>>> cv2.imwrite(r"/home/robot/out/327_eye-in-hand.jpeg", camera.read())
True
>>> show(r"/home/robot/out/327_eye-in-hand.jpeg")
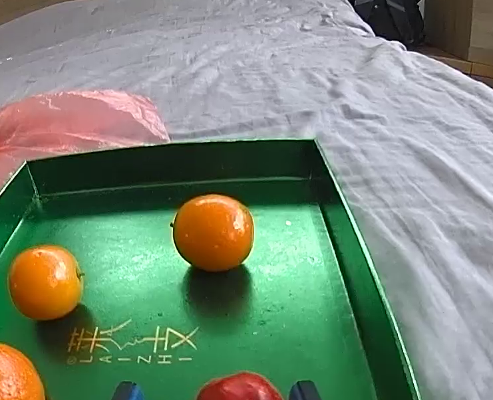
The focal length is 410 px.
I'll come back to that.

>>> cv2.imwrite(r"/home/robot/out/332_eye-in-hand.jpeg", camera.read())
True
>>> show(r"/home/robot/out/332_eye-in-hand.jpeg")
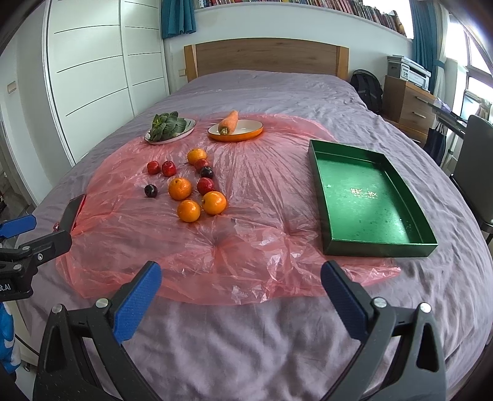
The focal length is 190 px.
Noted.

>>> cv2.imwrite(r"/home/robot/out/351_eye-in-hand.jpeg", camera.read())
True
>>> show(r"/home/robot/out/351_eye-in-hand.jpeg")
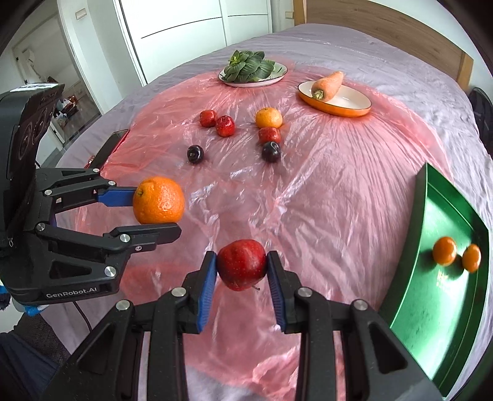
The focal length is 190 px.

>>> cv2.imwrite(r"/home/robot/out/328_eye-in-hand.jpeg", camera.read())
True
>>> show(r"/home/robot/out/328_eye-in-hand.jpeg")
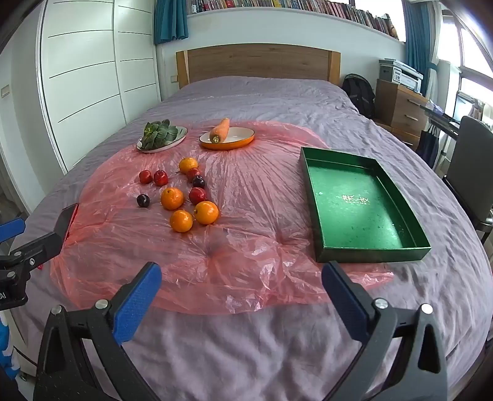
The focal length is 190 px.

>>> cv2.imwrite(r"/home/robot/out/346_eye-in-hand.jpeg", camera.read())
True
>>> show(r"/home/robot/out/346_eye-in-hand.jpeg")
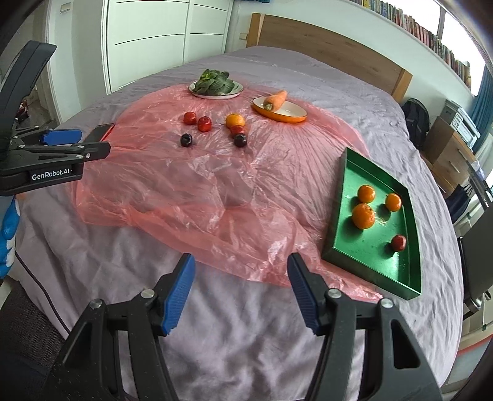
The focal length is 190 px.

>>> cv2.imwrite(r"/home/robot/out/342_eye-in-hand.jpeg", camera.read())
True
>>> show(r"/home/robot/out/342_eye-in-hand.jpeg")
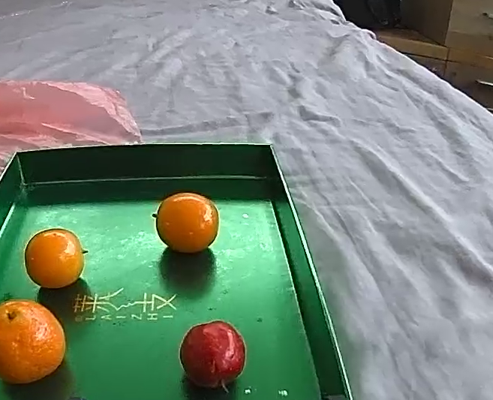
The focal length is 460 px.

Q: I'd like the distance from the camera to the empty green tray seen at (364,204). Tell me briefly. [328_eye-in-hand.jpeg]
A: Close to 33.3cm.
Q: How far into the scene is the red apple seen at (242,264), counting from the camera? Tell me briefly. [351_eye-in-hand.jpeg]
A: The camera is 10.6cm from the red apple seen at (242,264).
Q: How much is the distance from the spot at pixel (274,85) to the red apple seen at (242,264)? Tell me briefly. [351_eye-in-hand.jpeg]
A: I'd say 43.9cm.
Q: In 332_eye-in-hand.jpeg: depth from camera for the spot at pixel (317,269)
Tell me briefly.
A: 19.8cm from the camera.
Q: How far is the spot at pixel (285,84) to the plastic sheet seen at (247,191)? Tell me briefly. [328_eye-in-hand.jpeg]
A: Roughly 126.2cm in a straight line.
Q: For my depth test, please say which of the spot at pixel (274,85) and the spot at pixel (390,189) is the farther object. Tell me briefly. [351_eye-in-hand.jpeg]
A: My answer is the spot at pixel (274,85).
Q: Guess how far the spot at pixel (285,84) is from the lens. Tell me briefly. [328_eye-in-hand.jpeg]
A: Looks like 123.1cm.
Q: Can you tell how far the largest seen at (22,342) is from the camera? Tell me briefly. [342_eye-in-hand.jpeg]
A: Approximately 19.7cm.
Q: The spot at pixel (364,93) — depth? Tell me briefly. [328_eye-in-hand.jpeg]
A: 130.8cm or so.
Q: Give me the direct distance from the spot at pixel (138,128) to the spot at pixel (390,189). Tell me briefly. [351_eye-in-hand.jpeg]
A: Around 48.0cm, point to point.
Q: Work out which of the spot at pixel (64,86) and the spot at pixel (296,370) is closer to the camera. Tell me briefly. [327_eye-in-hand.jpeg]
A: The closer one is the spot at pixel (296,370).
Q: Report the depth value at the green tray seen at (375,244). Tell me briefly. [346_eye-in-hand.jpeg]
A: Looks like 27.4cm.
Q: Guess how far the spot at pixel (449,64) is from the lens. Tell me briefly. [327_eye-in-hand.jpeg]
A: Close to 133.9cm.
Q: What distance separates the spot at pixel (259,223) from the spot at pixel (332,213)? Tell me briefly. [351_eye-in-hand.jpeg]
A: It comes to 8.1cm.
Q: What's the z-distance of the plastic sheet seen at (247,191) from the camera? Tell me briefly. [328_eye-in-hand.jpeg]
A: Approximately 35.5cm.
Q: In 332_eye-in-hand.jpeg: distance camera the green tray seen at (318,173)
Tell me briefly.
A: Depth: 32.5cm.
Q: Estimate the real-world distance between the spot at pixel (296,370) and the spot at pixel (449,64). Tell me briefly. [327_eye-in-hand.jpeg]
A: About 151.1cm apart.
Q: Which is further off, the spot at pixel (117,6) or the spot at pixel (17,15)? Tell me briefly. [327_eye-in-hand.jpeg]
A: It's the spot at pixel (17,15).
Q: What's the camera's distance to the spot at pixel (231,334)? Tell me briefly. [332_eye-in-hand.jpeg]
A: Looks like 17.2cm.
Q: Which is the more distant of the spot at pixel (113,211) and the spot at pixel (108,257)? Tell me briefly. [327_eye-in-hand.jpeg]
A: The spot at pixel (113,211) is further away.
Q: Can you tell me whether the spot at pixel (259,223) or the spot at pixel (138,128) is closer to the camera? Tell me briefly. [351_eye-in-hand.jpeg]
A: The spot at pixel (259,223) is closest.
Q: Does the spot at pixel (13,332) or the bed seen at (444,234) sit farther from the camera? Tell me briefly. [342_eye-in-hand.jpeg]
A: The bed seen at (444,234), by depth.
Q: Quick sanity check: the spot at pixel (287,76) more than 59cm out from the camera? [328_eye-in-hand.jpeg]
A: yes
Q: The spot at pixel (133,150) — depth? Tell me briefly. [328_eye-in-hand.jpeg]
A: 54.8cm, roughly.
